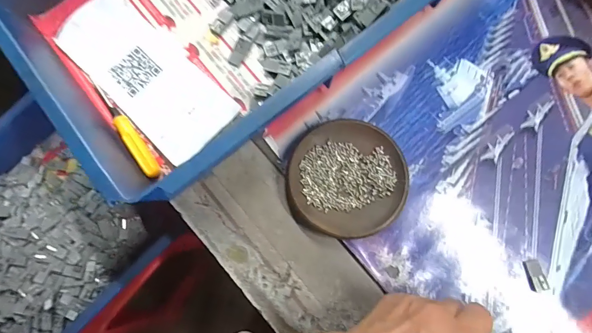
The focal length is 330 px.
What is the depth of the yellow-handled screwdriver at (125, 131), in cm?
33.2
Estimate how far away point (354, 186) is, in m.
0.318
